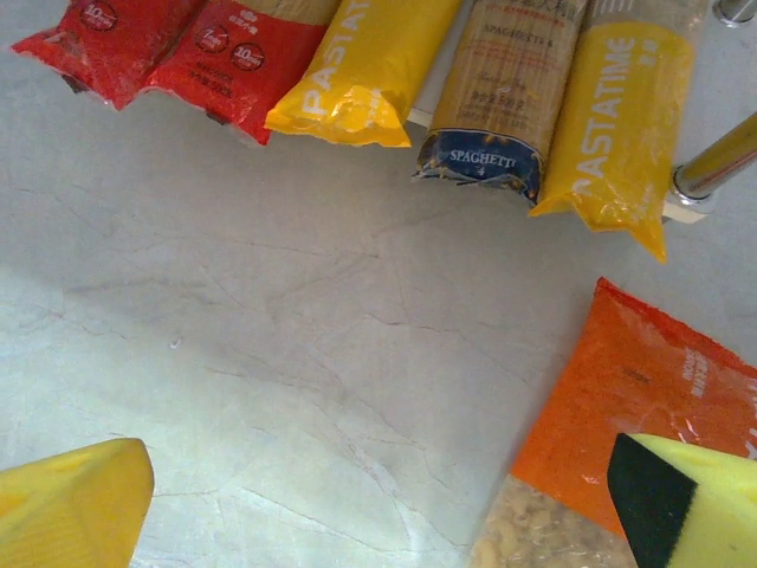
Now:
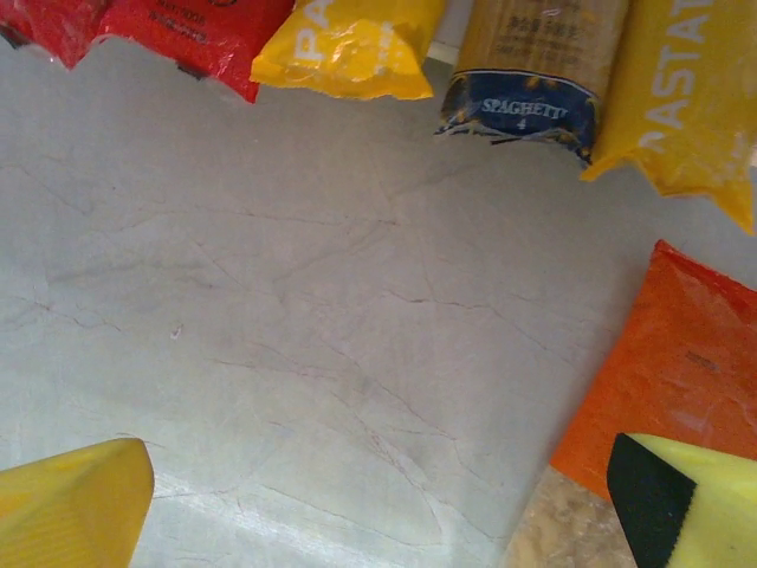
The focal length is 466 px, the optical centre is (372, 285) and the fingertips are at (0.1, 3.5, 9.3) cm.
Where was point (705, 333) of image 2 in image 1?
[639, 353]
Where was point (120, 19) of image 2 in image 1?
[164, 76]
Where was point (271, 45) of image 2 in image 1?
[284, 101]
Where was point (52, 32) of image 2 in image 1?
[109, 82]
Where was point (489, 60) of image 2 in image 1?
[455, 122]
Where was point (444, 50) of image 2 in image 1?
[421, 115]
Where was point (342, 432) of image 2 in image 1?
[321, 439]
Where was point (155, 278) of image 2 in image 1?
[162, 294]
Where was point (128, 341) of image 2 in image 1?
[130, 348]
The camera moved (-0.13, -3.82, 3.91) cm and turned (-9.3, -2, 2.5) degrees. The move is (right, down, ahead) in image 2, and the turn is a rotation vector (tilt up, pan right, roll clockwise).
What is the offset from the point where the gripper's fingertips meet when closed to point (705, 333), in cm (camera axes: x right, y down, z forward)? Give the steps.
Same point in image 1: (639, 353)
Lens distortion: small
Without the rotation = (639, 353) rotated by (9.3, 2, -2.5) degrees = (660, 265)
Disparity in y = 265 - 333 = -68 px
Pixels from centre = 265 - 285 = -20 px
Depth = (focal length * move down - pixels from centre * move ahead) / disparity = (466 * (-3.82) - (-20) * 3.91) / (-68) = (-1780.12 - (-78.2)) / (-68) = -1701.92 / (-68) = 25.0 cm
Right of the camera ~ 18.1 cm
Down from the camera ~ 2.6 cm
Offset = (right, down, depth) - fingertips = (18.1, 2.6, 25.0) - (0.1, 3.5, 9.3) = (18.0, -0.9, 15.7) cm
If I closed now, would that point be between the fingertips? no
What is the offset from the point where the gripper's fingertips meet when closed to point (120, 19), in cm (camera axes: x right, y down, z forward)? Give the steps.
Same point in image 1: (164, 76)
Lens distortion: small
Without the rotation = (164, 76) rotated by (9.3, 2, -2.5) degrees = (154, -8)
Disparity in x = 154 - 120 = 34 px
Pixels from centre = 154 - 372 = -218 px
Depth = (focal length * move right - pixels from centre * move ahead) / disparity = (466 * (-0.13) - (-218) * 3.91) / 34 = (-60.58 - (-852.38)) / 34 = 791.8 / 34 = 23.3 cm
Right of the camera ~ -12.8 cm
Down from the camera ~ -13.5 cm
Offset = (right, down, depth) - fingertips = (-12.8, -13.5, 23.3) - (0.1, 3.5, 9.3) = (-12.9, -17.0, 14.0) cm
If I closed now, would that point be between the fingertips? no
